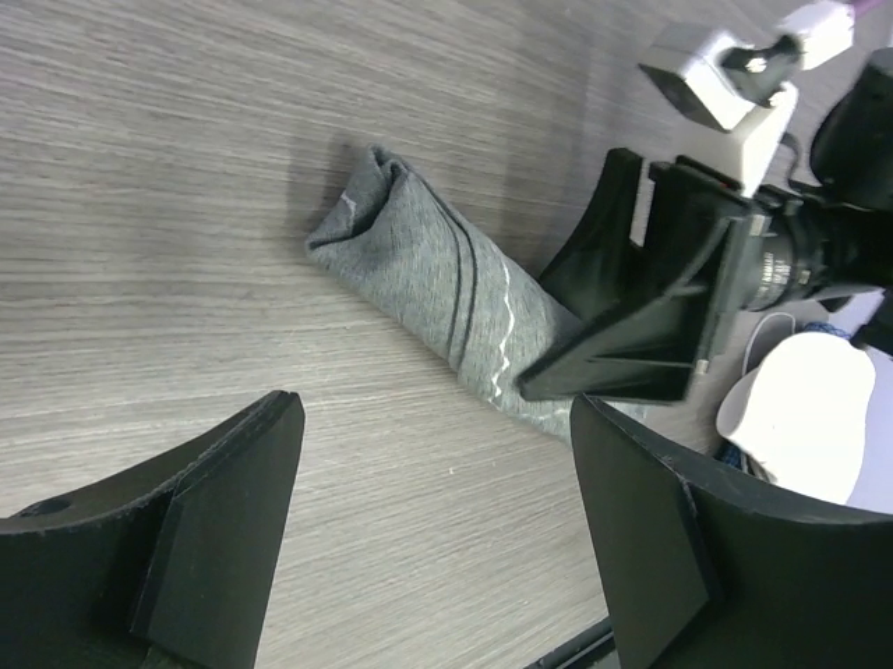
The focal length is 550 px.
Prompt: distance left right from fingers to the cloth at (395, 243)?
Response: Left: 1.7 cm

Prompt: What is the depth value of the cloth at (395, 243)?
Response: 21.8 cm

